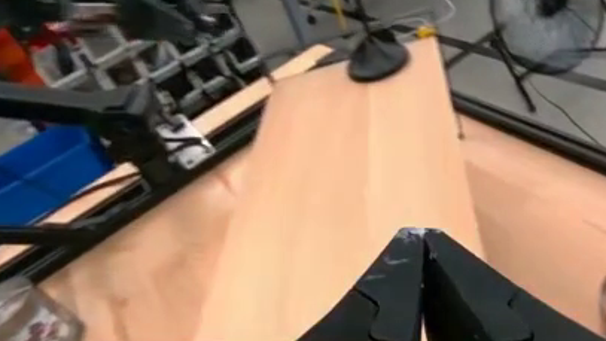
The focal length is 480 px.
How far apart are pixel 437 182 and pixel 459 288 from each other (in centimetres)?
29.0

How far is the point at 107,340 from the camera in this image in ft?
1.920

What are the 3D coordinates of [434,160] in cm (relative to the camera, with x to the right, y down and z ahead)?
(10.4, -0.8, 37.1)

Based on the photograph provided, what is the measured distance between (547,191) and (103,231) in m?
0.609

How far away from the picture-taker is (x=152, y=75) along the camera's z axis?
2.348m

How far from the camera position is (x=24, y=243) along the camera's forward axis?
2.300 ft

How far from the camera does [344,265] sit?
327 mm

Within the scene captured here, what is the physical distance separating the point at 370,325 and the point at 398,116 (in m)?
0.388

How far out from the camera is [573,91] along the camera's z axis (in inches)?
72.32

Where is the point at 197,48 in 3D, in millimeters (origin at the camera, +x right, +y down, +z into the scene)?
(-504, -596, 2435)

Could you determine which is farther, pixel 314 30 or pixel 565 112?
pixel 314 30

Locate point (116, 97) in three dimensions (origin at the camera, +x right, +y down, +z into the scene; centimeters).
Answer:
(-25.0, -10.0, 69.6)

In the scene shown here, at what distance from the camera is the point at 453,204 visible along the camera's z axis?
1.075 feet

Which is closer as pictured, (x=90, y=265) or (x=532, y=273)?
(x=532, y=273)

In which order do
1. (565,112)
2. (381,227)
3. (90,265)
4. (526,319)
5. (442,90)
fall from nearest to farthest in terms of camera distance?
1. (526,319)
2. (381,227)
3. (442,90)
4. (90,265)
5. (565,112)

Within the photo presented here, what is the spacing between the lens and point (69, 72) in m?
2.326

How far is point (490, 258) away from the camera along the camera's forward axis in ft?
1.486

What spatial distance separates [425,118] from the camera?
1.368ft

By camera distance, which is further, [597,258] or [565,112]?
[565,112]

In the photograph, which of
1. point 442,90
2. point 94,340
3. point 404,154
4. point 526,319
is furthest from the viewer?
point 94,340

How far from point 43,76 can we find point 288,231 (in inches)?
94.90

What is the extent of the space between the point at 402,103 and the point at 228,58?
84.41 inches

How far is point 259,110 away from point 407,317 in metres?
0.797
